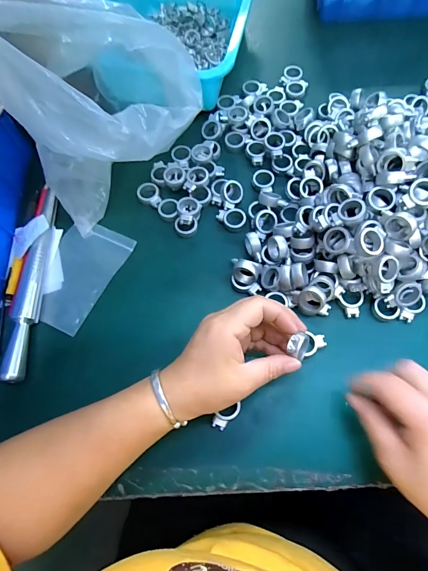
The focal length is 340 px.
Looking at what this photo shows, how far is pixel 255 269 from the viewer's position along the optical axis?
1.121 feet

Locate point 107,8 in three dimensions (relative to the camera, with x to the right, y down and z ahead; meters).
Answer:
(-0.089, -0.233, 0.307)

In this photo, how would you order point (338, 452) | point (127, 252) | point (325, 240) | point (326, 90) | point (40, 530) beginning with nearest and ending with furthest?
point (40, 530), point (338, 452), point (325, 240), point (127, 252), point (326, 90)

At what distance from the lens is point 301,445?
0.30m

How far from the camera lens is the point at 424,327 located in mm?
328

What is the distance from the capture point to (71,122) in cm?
29.6

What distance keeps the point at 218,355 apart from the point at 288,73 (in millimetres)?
420

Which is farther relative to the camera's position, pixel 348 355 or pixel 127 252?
pixel 127 252

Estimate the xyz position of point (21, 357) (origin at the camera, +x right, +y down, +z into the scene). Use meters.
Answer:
(-0.188, 0.072, 0.341)

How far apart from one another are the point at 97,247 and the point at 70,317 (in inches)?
3.39

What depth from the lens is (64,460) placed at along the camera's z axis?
24.4 centimetres

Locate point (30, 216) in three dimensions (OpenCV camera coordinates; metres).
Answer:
(-0.213, -0.080, 0.415)

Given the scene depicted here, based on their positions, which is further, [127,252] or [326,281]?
[127,252]

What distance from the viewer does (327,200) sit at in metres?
0.35

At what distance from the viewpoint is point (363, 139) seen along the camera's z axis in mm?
335

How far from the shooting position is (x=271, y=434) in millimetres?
304

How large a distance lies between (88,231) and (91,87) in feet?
0.55

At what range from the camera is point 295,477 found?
28.9cm

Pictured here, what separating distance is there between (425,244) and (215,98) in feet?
1.03

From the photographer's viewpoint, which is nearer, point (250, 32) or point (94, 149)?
point (94, 149)

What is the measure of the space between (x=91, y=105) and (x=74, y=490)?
0.29 m

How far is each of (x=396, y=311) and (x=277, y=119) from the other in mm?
276

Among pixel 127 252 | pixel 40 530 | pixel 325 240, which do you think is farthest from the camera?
pixel 127 252
